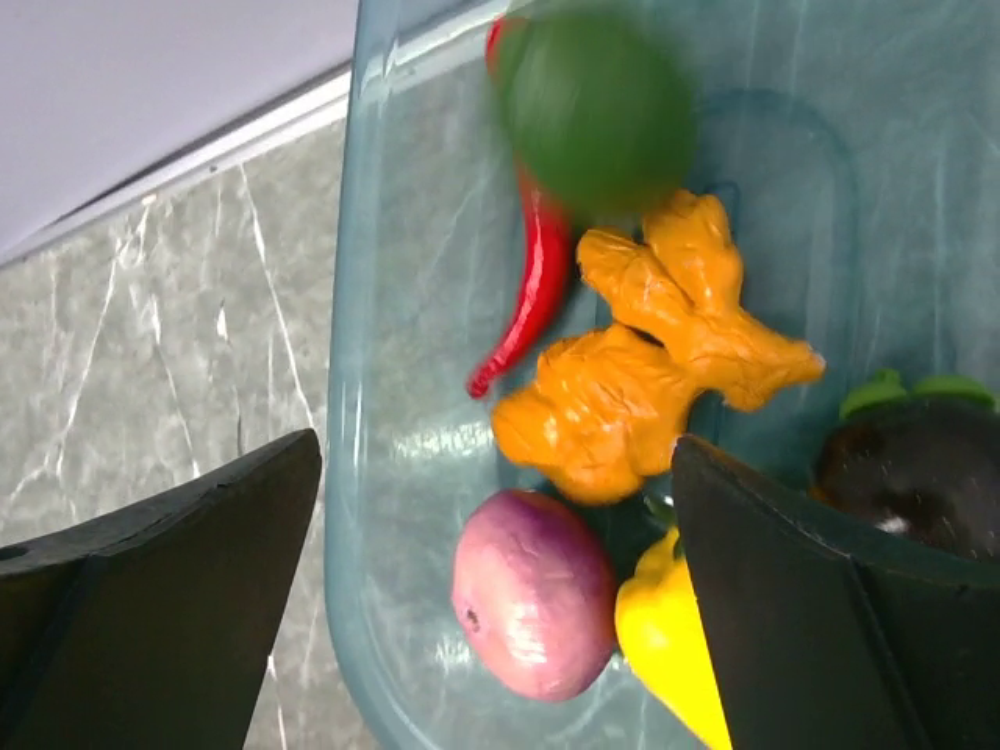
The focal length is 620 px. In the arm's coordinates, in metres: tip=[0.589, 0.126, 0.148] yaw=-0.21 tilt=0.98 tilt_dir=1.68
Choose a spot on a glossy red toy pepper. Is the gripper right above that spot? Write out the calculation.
Glossy red toy pepper: pixel (547, 225)
Spot straight below the gripper: (597, 429)
Error right in the picture ≈ -0.023 m
Error up in the picture ≈ 0.080 m
Picture right, in the arm's axes = (cos(yaw), sin(yaw)) = (cos(-0.21), sin(-0.21)) = (0.978, -0.208)
Picture up, in the arm's axes = (-sin(yaw), cos(yaw)) = (0.208, 0.978)
Move = error right × picture right + error up × picture up = -0.023 × (0.978, -0.208) + 0.080 × (0.208, 0.978) = (-0.006, 0.083) m
Target = tip + move = (0.589, 0.126) + (-0.006, 0.083) = (0.583, 0.209) m
Distance to move = √((-0.006)² + 0.083²) = 0.083 m
Lined up (within 0.02 m)? 0.083 ≥ 0.02, so no
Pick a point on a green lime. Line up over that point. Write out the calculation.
Green lime: pixel (596, 100)
Spot straight below the gripper: (597, 429)
Error right in the picture ≈ 0.014 m
Error up in the picture ≈ 0.101 m
Picture right, in the arm's axes = (cos(yaw), sin(yaw)) = (cos(-0.21), sin(-0.21)) = (0.978, -0.208)
Picture up, in the arm's axes = (-sin(yaw), cos(yaw)) = (0.208, 0.978)
Move = error right × picture right + error up × picture up = 0.014 × (0.978, -0.208) + 0.101 × (0.208, 0.978) = (0.035, 0.096) m
Target = tip + move = (0.589, 0.126) + (0.035, 0.096) = (0.624, 0.222) m
Distance to move = √(0.035² + 0.096²) = 0.102 m
Already lined up (within 0.02 m)? 0.102 ≥ 0.02, so no
